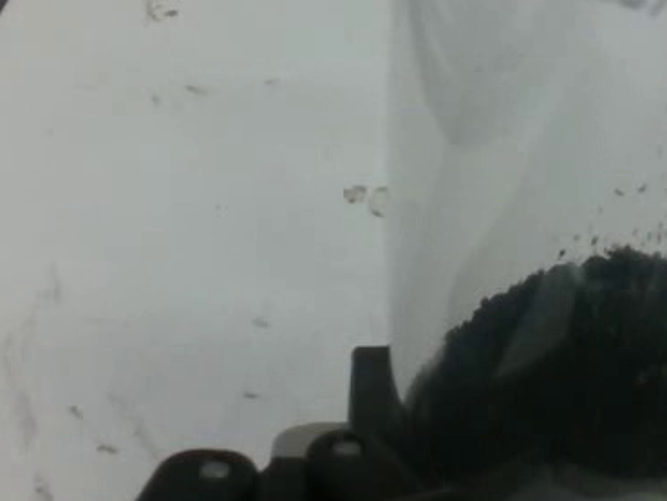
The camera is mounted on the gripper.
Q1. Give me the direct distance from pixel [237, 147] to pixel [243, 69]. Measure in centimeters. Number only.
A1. 3.7

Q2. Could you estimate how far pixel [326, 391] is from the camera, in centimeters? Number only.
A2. 29.6

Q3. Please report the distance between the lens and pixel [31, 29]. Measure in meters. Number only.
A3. 0.399

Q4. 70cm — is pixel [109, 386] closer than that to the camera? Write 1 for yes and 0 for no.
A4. 1

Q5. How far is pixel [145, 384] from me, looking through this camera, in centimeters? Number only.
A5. 30.3

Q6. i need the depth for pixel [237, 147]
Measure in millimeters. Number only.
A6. 355

